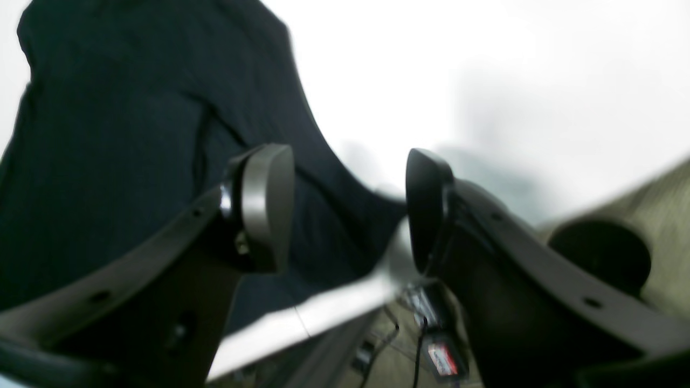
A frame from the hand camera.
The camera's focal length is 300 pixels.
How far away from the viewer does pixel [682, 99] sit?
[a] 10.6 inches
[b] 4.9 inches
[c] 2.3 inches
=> b
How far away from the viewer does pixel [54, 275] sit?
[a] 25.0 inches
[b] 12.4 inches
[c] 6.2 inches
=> b
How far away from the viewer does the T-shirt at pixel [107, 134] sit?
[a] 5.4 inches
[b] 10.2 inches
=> b
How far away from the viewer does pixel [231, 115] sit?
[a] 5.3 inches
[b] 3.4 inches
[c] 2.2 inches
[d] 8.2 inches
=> d
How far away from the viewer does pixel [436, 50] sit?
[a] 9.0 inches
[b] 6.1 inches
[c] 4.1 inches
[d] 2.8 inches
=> b
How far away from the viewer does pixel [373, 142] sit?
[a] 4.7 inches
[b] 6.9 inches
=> b
